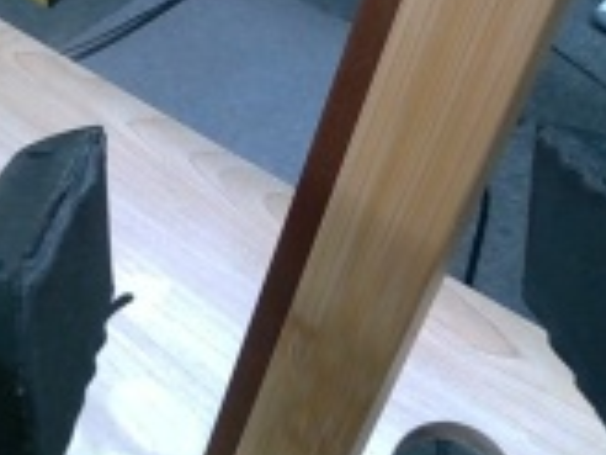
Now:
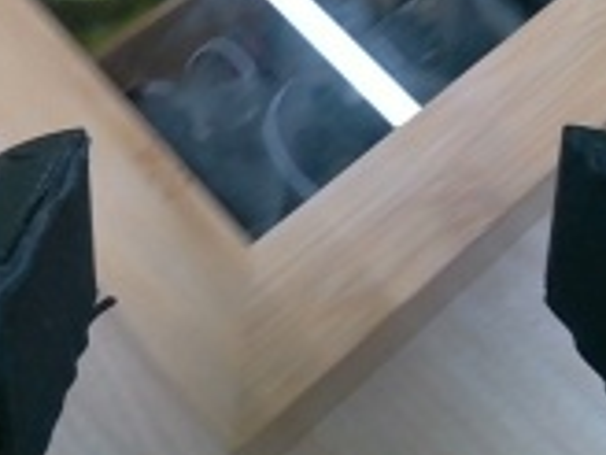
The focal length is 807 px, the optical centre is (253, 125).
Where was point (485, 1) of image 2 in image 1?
out of view
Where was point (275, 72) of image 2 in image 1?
out of view
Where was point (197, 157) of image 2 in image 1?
out of view
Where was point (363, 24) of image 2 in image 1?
out of view
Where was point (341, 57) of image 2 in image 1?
out of view
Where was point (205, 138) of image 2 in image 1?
out of view
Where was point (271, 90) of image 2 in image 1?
out of view
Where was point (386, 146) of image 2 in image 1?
out of view
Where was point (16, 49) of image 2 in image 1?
out of view
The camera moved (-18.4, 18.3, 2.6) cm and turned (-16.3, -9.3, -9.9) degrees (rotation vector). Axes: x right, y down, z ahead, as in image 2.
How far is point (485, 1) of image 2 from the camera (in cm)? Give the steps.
Same point in image 1: out of view, so can't triangulate
Estimated depth: about 19.1 cm
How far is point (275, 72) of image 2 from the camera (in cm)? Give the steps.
Same point in image 1: out of view, so can't triangulate
Estimated depth: about 18.4 cm
